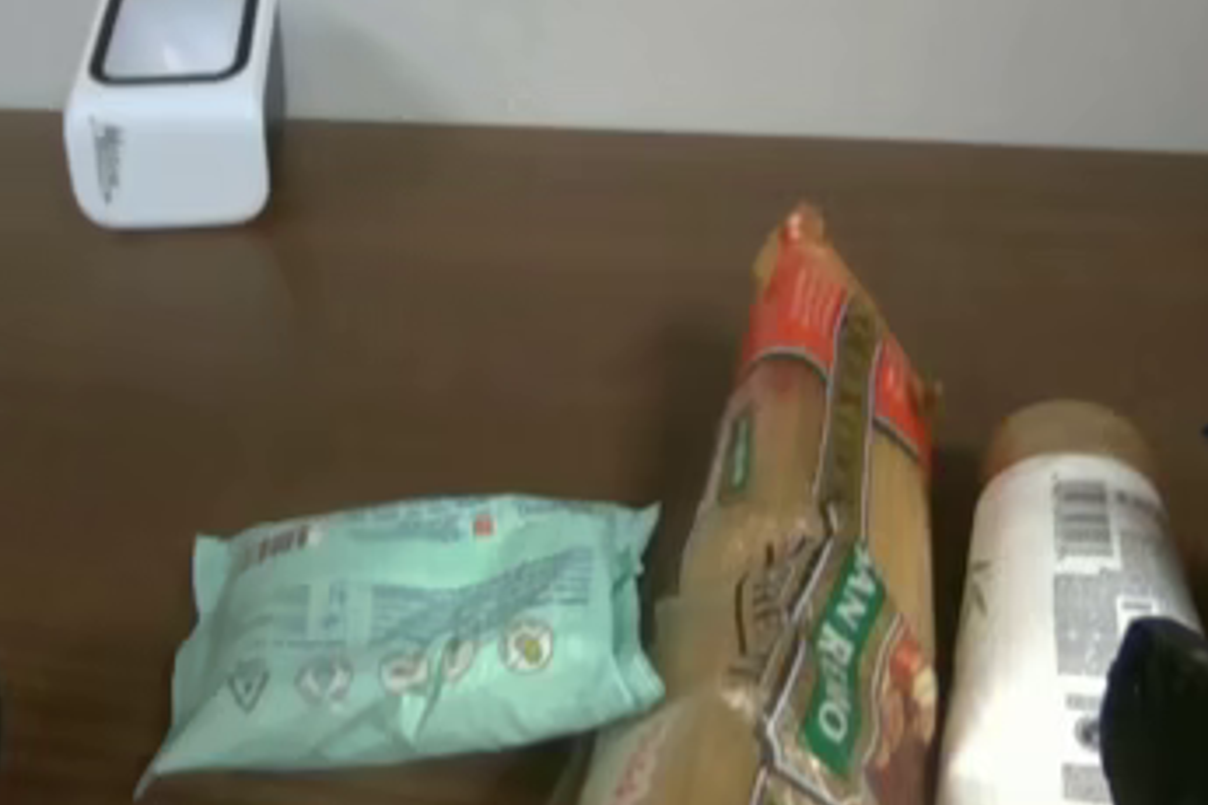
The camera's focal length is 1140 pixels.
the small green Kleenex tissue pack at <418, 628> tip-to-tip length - 118 mm
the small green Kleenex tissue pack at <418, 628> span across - 65 mm
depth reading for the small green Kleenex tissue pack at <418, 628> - 278 mm
